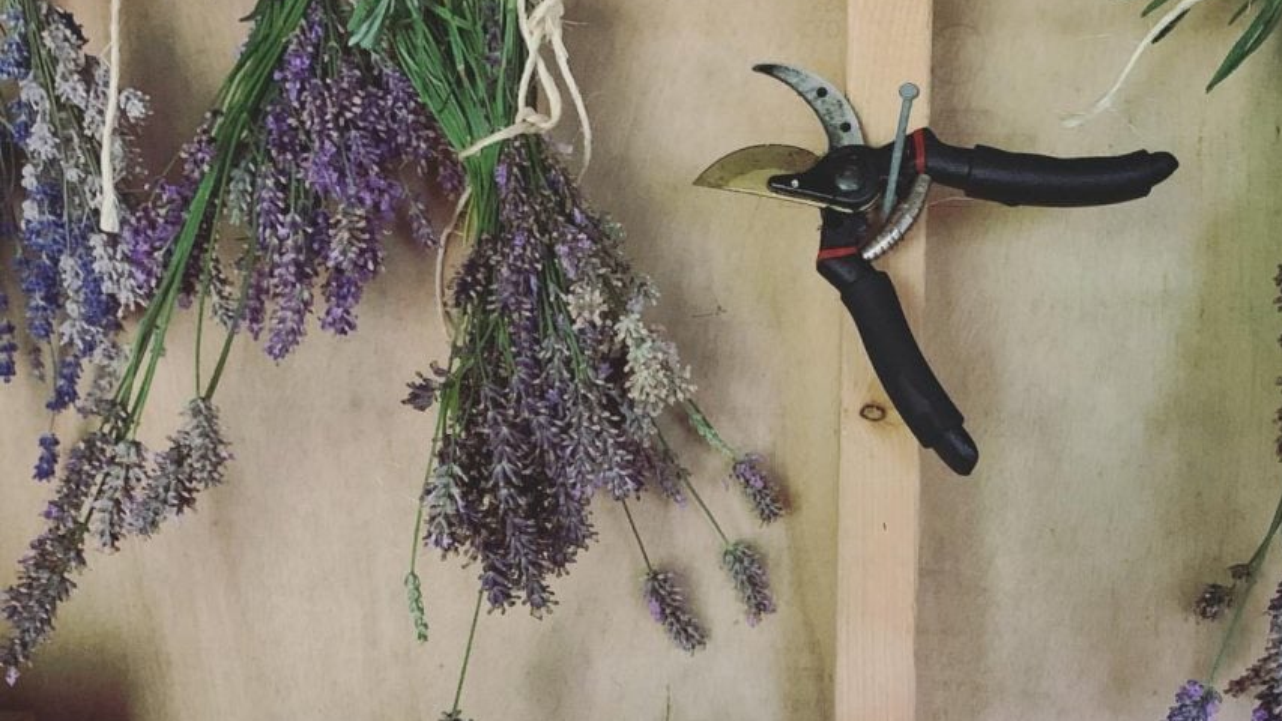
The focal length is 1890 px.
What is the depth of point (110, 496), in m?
0.80
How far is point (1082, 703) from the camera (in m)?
0.96
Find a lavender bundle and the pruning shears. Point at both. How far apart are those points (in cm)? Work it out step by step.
Lavender bundle: at (531, 337), depth ≈ 81.8 cm
Pruning shears: at (894, 206), depth ≈ 82.7 cm
Offset in the image plane ≈ 16.8 cm
Depth offset = 82.7 − 81.8 = 0.9 cm
Distance = √(offset in the image plane² + depth offset²) = √(16.8² + 0.9²) = 16.8 cm
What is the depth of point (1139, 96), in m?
0.91
